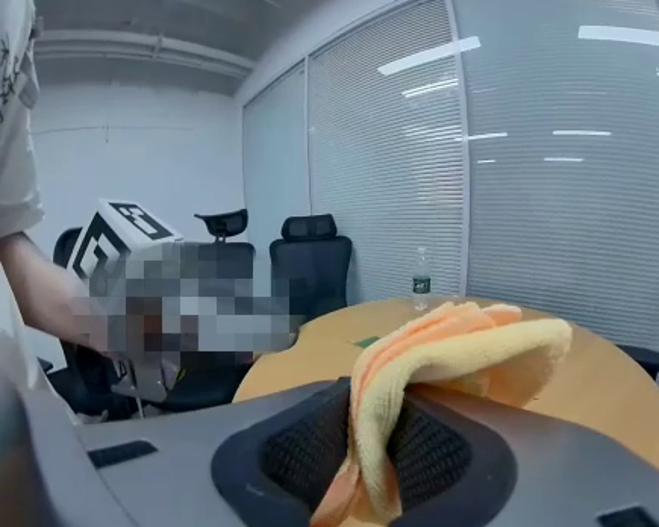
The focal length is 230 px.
I want to know how far the surface at (461, 235) is from the camera. (in feet) Roughly is fine.
3 ft
Find the depth of the surface at (237, 229). (in feet) Roughly is fine.
5 ft
Need depth of the surface at (212, 82) from the camera. (in feet) Roughly is fine.
7 ft
Compute the depth of the surface at (335, 271) in camera coordinates. (in feet) Roughly is fine.
5 ft
At what distance from the camera does the surface at (468, 215) appear? (in feet) Roughly is fine.
3 ft
Where along the depth axis is the surface at (297, 271), counting from the camera? (in feet) Roughly is fine.
5 ft
Depth of the surface at (358, 223) from the viewer? (in feet) Roughly is fine.
5 ft
